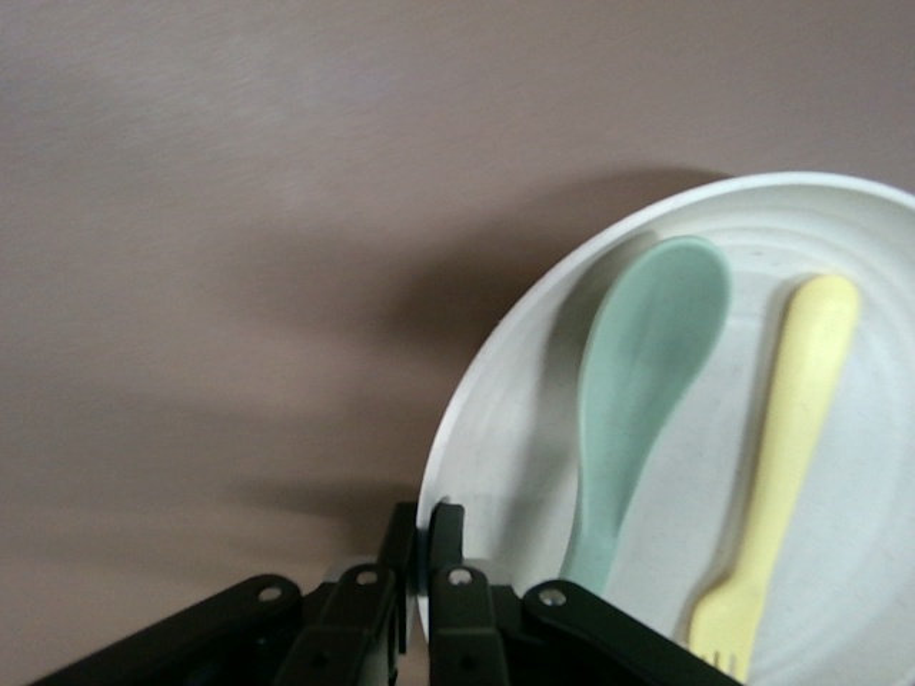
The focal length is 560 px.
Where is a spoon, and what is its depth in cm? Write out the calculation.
Position in the image: (644, 372)
Edges: (576, 507), (698, 238)
Size in the image = √((698 - 576)² + (507 - 238)²) = 295 px
Actual size ≈ 8.6 cm
Distance = focal length × actual size / size in the image = 560 × 8.6 / 295 = 16.3 cm
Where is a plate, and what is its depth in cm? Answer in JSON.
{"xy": [501, 458], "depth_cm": 16.7}
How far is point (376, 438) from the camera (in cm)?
17.0
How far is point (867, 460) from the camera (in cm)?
18.8
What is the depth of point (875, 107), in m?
0.163
